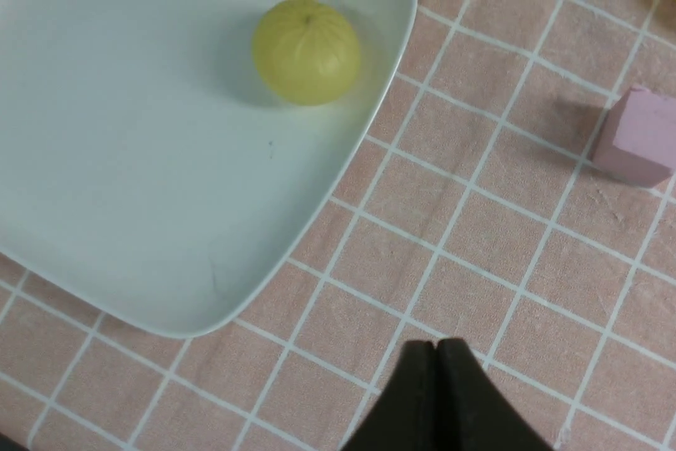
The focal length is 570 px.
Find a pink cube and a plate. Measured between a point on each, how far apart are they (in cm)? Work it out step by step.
Pink cube: at (643, 143), depth ≈ 28.0 cm
Plate: at (170, 173), depth ≈ 31.8 cm
Gap across the image ≈ 24.8 cm
Depth gap = 31.8 − 28.0 = 3.8 cm
Distance = √(gap across the image² + depth gap²) = √(24.8² + 3.8²) = 25.1 cm
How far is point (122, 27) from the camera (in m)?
0.334
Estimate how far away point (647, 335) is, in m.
0.300
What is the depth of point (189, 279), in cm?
30.6
